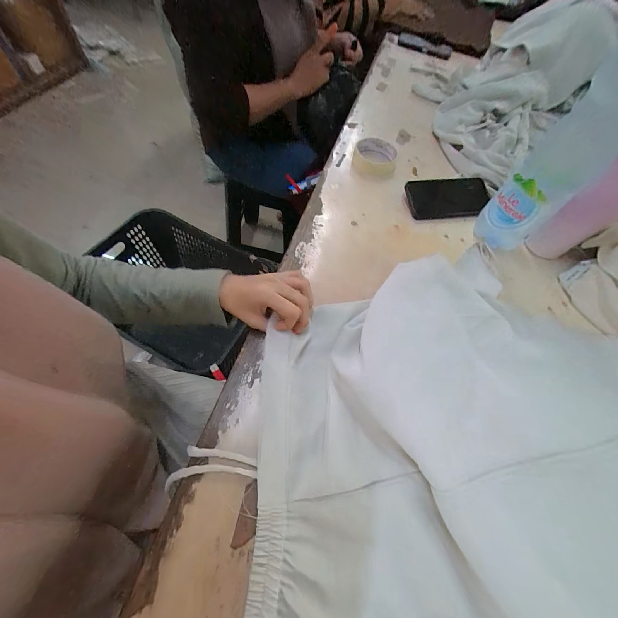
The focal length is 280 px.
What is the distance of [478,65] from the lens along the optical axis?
2.371 feet

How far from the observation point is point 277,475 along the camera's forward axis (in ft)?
0.92

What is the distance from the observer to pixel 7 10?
1576mm

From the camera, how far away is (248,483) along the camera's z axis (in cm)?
27.9

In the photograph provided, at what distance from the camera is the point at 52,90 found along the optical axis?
178.2 cm

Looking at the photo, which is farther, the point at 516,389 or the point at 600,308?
the point at 600,308

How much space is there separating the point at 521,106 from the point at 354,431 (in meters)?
0.77

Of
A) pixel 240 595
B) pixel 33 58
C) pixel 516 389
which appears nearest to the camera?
pixel 240 595

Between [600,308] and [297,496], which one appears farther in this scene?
[600,308]

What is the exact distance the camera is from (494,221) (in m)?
0.44

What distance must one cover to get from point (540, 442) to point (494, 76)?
76.2 cm

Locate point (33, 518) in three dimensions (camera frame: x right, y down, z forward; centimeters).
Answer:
(-22.8, 17.4, 23.0)

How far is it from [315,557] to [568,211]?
533 mm

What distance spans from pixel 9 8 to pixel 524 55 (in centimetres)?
264.3

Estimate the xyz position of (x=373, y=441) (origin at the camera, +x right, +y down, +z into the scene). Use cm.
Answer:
(6.8, 14.0, 29.2)

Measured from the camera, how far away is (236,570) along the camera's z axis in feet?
0.81

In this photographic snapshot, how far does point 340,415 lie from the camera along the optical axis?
12.18 inches

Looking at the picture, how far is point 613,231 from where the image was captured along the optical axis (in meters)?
0.42

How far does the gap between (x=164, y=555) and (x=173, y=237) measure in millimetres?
970

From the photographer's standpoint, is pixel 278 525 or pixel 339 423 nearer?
pixel 278 525

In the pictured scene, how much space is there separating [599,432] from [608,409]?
0.03 meters

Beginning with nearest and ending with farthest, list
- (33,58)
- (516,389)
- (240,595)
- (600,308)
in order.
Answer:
(240,595) < (516,389) < (600,308) < (33,58)

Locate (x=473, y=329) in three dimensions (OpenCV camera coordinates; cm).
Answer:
(20.8, 2.6, 35.2)
